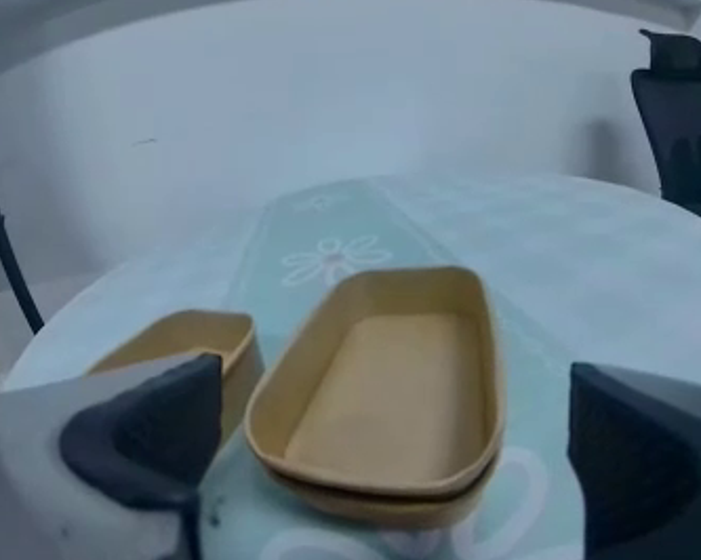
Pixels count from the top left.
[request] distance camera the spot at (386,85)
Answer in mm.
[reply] 832 mm
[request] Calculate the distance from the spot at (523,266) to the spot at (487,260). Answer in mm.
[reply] 44 mm
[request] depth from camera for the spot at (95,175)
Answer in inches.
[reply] 31.3 in
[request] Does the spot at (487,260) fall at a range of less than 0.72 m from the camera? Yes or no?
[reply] yes
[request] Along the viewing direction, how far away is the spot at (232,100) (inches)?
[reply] 30.7 in
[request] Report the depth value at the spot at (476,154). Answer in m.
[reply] 0.979 m
